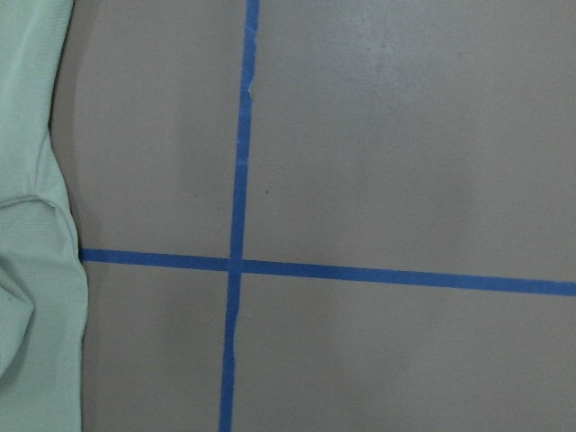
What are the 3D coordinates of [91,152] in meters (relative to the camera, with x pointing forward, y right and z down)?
(0.326, -0.155, -0.049)

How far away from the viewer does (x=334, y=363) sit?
307mm

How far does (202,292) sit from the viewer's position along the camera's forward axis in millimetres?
316

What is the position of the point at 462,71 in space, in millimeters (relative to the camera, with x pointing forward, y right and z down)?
(304, 127, -105)

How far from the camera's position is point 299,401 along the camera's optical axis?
1.012 ft

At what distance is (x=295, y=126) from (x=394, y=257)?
4.81 inches

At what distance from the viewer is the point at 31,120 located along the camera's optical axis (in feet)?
1.063

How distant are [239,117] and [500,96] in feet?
0.630

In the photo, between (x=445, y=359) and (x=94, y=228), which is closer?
(x=445, y=359)

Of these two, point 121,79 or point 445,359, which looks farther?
point 121,79

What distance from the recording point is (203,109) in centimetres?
31.9

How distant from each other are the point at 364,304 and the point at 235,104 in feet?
0.585

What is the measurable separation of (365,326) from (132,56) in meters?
0.273

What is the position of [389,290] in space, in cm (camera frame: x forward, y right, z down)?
(30.5, 7.3, 5.5)

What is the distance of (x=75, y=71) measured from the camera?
12.95 inches

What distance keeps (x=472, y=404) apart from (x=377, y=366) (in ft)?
0.238

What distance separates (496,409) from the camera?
0.298 metres

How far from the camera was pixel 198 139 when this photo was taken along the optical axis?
1.047 feet

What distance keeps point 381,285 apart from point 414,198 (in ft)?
0.225

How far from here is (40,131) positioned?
0.322m
